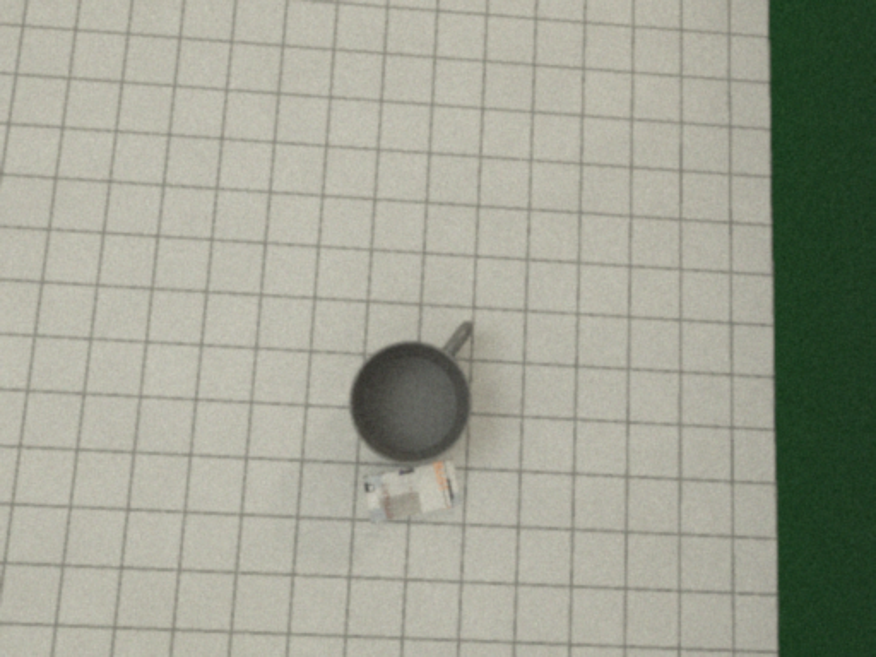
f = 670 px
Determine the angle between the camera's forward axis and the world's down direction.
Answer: 8 degrees
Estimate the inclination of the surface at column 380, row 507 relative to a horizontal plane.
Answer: 0 degrees
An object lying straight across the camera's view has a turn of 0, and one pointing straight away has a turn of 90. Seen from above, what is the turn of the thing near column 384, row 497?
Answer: 11 degrees
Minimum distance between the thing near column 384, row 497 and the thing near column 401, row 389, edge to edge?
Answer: 8 millimetres
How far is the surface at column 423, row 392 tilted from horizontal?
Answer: 0 degrees
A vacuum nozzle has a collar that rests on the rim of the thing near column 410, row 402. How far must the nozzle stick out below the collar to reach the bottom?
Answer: 60 millimetres
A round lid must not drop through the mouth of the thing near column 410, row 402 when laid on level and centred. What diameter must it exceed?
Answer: 74 millimetres
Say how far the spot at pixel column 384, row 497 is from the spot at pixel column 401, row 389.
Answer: 76 millimetres
